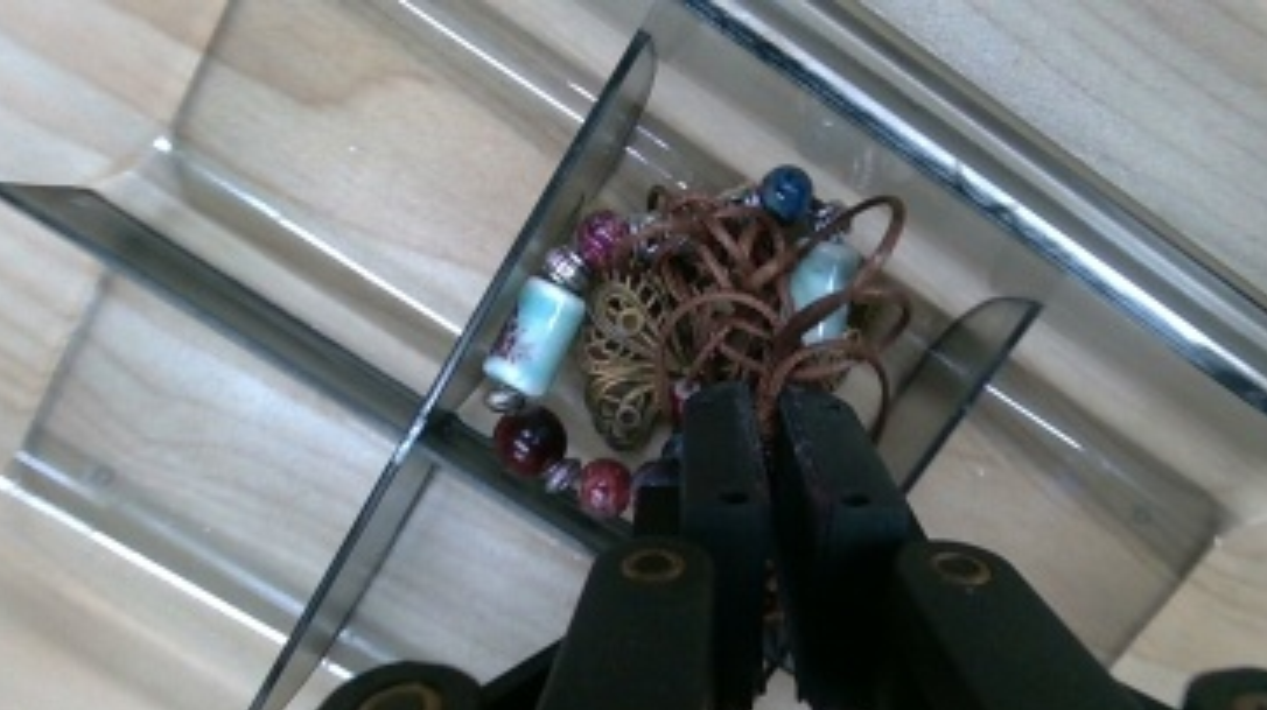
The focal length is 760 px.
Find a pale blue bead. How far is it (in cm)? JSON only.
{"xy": [537, 334], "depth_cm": 10.0}
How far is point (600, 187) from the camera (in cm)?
11.7
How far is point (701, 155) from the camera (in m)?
0.115
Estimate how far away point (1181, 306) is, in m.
0.076
